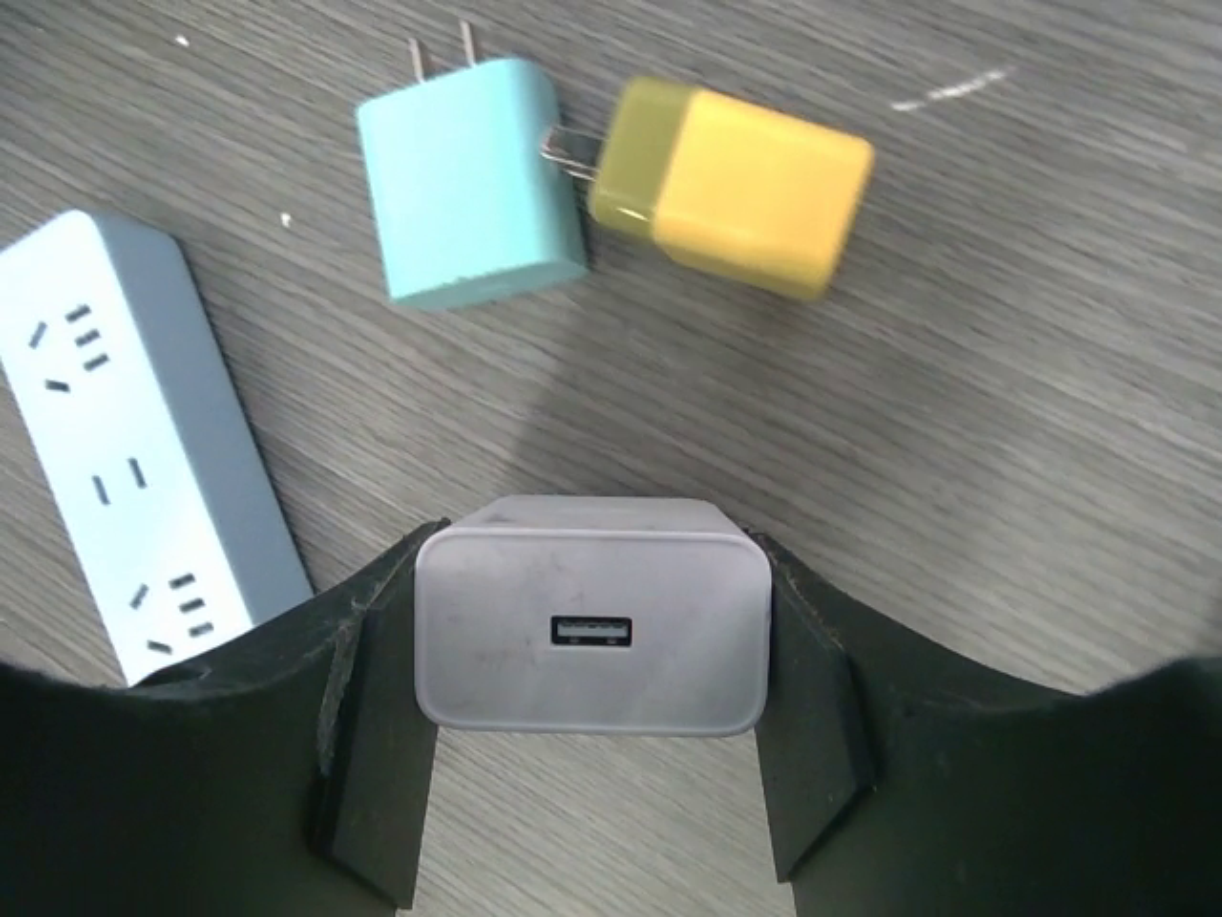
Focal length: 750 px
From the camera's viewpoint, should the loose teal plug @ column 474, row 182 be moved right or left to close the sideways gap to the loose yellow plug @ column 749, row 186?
Right
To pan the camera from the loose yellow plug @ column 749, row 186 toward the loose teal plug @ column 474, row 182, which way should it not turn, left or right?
Right
